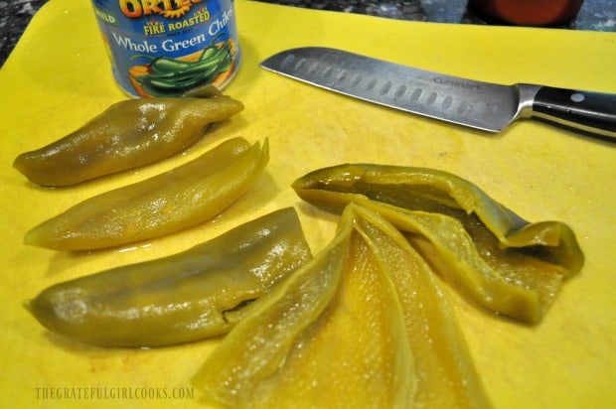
The green chile pepper at (460, 231) appears at a camera distance of 0.330 m.
